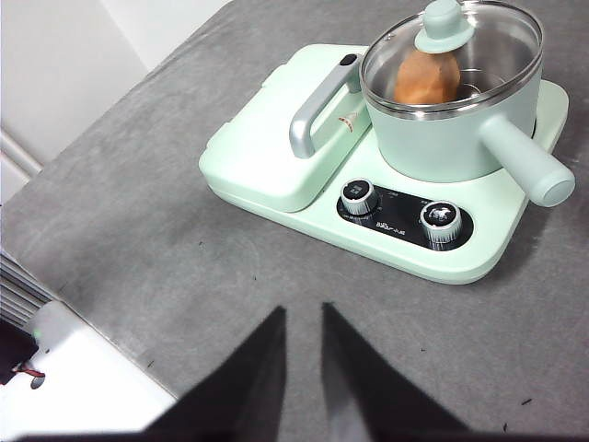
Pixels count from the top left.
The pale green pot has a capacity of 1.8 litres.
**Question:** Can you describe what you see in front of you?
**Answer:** A pale green tabletop cooking appliance sits on a dark grey surface, with a matching pot on its right side and a closed flat section with a silver handle on its left. An orange-brown, rounded item shows through the pot's clear lid. A blurry dark shape is at the bottom edge, and some white surfaces are visible beyond the grey one on the left.

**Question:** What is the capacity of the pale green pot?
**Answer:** 1.8 litres

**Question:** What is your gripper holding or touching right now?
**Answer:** Nothing that I can see

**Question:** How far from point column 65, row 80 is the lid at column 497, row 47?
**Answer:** 56 inches

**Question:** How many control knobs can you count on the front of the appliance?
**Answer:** Two knobs

